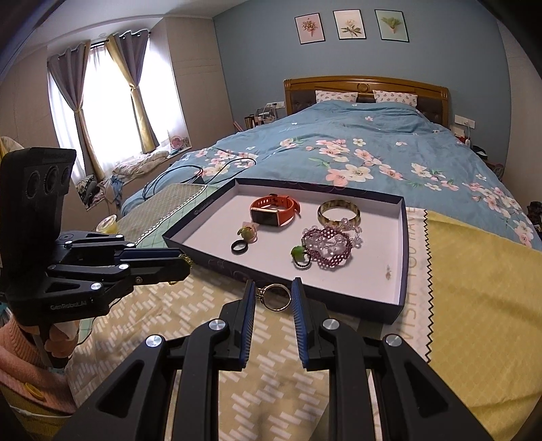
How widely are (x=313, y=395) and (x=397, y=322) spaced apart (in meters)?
0.099

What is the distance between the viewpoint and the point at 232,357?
6.8 centimetres

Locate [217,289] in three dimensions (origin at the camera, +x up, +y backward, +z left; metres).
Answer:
(-0.062, -0.224, 0.061)

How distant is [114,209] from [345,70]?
9.197 ft

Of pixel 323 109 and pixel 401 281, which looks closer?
pixel 401 281

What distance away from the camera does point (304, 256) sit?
0.780ft

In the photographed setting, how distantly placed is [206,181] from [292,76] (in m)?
2.080

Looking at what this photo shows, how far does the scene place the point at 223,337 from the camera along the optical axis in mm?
76

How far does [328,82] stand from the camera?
172.4 cm

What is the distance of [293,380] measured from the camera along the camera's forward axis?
13.5 centimetres

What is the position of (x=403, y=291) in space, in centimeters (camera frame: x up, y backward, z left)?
(-4.9, -14.9, -11.3)

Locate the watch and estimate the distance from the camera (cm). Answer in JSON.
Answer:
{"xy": [274, 210], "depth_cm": 28.2}

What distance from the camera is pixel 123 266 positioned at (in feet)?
0.372

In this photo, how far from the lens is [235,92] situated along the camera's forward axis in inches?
95.07

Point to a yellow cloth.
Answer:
(480, 305)

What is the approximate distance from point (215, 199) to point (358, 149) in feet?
2.128

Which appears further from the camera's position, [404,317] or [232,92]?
[232,92]

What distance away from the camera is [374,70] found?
1.433 metres

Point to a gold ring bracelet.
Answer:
(277, 297)

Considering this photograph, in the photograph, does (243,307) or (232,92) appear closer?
(243,307)
